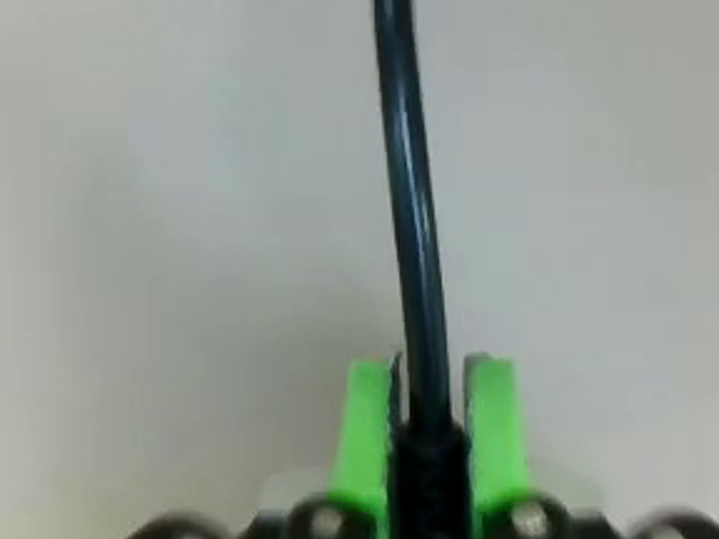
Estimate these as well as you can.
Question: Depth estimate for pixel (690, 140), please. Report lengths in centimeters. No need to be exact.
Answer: 27 centimeters.

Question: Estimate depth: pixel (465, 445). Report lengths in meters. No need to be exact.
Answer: 0.13 meters.

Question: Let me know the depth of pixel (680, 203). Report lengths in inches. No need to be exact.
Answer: 11 inches.

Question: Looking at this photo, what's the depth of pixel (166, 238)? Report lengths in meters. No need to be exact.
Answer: 0.26 meters.

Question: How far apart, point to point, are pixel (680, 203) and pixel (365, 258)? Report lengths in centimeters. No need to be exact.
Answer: 10 centimeters.

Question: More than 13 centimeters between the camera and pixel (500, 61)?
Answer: Yes.

